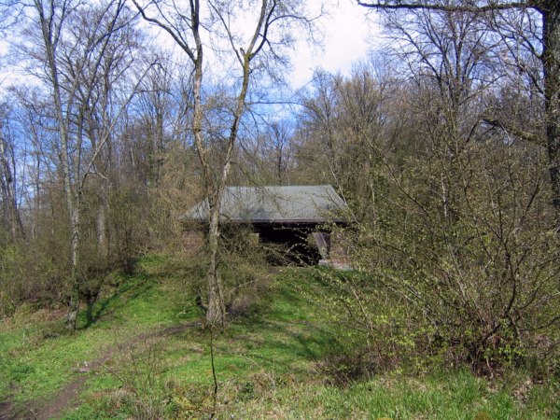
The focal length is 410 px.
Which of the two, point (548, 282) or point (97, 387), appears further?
point (97, 387)

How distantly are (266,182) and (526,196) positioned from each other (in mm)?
8535

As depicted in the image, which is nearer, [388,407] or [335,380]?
[388,407]

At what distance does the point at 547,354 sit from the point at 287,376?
13.2 ft

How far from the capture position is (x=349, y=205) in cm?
756

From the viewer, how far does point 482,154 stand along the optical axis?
5.45 m

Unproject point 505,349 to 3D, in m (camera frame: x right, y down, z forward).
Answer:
(2.41, 1.49, 4.42)

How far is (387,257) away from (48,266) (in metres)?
13.9

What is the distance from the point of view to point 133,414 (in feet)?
19.0

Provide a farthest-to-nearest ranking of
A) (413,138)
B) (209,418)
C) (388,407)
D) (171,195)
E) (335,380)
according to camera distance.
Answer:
1. (413,138)
2. (171,195)
3. (335,380)
4. (209,418)
5. (388,407)

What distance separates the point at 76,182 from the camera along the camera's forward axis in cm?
1273

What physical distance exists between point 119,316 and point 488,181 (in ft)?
42.0

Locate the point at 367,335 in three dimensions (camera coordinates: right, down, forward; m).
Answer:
(1.14, 1.64, 5.40)

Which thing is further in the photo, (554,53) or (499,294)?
(554,53)

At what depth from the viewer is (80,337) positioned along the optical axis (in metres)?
11.9

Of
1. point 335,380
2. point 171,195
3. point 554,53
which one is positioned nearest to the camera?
point 335,380

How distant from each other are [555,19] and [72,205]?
12.6m

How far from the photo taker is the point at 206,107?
39.0ft

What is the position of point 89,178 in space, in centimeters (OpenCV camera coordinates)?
(-849, -139, 1841)

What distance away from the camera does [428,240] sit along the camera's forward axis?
5902 mm

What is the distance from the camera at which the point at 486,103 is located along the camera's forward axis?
8.13m

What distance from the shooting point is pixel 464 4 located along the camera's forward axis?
29.0ft

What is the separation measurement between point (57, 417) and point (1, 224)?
1782 centimetres
